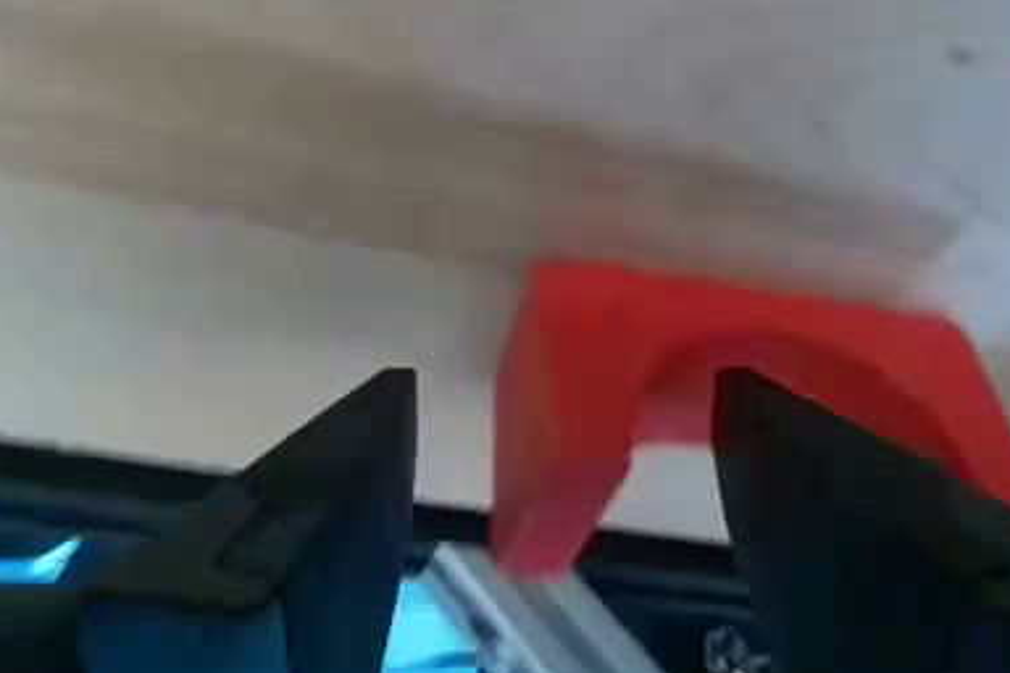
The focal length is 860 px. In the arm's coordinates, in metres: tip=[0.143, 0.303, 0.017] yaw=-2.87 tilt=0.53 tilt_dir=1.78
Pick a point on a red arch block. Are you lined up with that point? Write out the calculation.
Red arch block: at (629, 335)
Where the gripper would land: (582, 405)
Gap right in the picture ≈ 0.005 m
Gap up in the picture ≈ 0.009 m
Picture right, in the arm's axes = (cos(yaw), sin(yaw)) = (cos(-2.87), sin(-2.87)) = (-0.963, -0.268)
Picture up, in the arm's axes = (-sin(yaw), cos(yaw)) = (0.268, -0.963)
Move = gap right × picture right + gap up × picture up = 0.005 × (-0.963, -0.268) + 0.009 × (0.268, -0.963) = (-0.002, -0.010) m
New position = tip + move = (0.143, 0.303) + (-0.002, -0.010) = (0.141, 0.293) m
Distance to move = √((-0.002)² + (-0.010)²) = 0.010 m
Lined up (within 0.02 m)? 0.010 < 0.02, so yes
